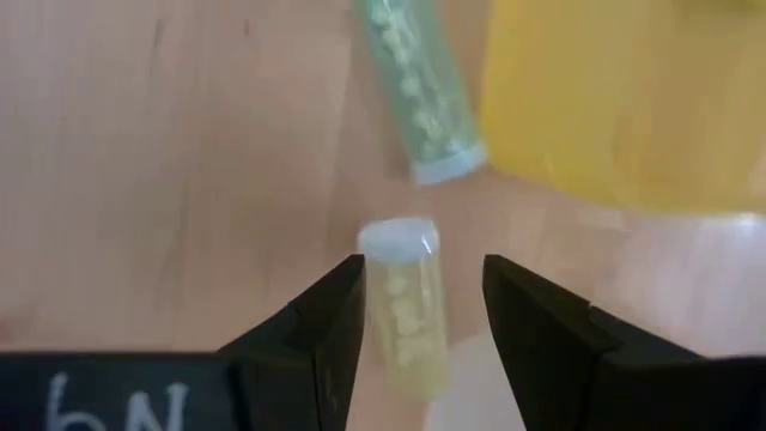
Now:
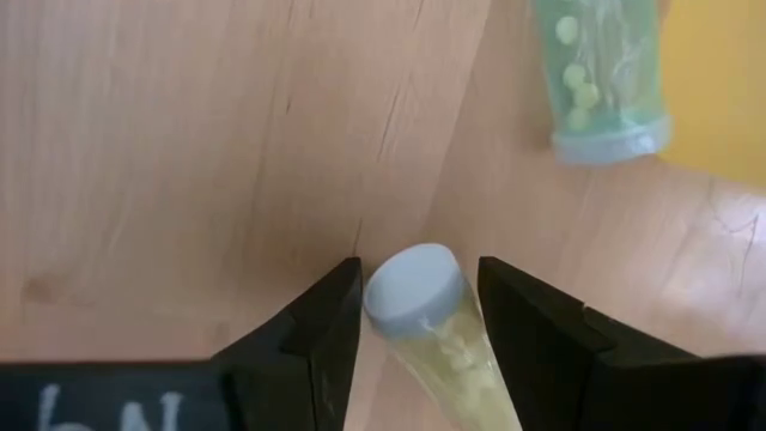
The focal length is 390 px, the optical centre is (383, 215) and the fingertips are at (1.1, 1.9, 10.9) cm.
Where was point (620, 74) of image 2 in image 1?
[443, 115]
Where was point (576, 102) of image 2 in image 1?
[428, 136]
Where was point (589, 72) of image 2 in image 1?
[428, 115]
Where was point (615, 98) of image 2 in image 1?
[446, 132]
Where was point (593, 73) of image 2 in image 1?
[430, 116]
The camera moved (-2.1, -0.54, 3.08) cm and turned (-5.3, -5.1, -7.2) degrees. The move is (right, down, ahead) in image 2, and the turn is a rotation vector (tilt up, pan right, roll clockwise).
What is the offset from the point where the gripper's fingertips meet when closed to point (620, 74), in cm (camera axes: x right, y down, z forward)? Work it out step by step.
Match in image 1: (443, 115)
Lens distortion: small
Without the rotation = (443, 115) rotated by (5.3, 5.1, 7.2) degrees = (496, 84)
Disparity in x = 496 - 620 = -124 px
Pixels from centre = 496 - 383 = 113 px
Depth = (focal length * move right - pixels from centre * move ahead) / disparity = (390 * (-2.1) - 113 * 3.08) / (-124) = (-819 - 348.04) / (-124) = -1167.04 / (-124) = 9.4 cm
Right of the camera = (x - centre x) * depth / focal length = (620 - 383) * 9.4 / 390 = 5.7 cm
Down from the camera = (y - centre y) * depth / focal length = (74 - 215) * 9.4 / 390 = -3.4 cm
From the fingertips = (right, down, depth) - fingertips = (5.7, -3.4, 9.4) - (1.1, 1.9, 10.9) = (4.6, -5.3, -1.5) cm
Between the fingers? no
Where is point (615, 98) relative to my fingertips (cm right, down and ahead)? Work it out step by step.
Match in image 1: (446, 132)
Lens distortion: small
Without the rotation = (446, 132) rotated by (5.3, 5.1, 7.2) degrees = (497, 103)
Disparity in x = 497 - 615 = -118 px
Pixels from centre = 497 - 383 = 114 px
Depth = (focal length * move right - pixels from centre * move ahead) / disparity = (390 * (-2.1) - 114 * 3.08) / (-118) = (-819 - 351.12) / (-118) = -1170.12 / (-118) = 9.9 cm
Right of the camera = (x - centre x) * depth / focal length = (615 - 383) * 9.9 / 390 = 5.9 cm
Down from the camera = (y - centre y) * depth / focal length = (98 - 215) * 9.9 / 390 = -3.0 cm
From the fingertips = (right, down, depth) - fingertips = (5.9, -3.0, 9.9) - (1.1, 1.9, 10.9) = (4.8, -4.9, -1.0) cm
Between the fingers? no
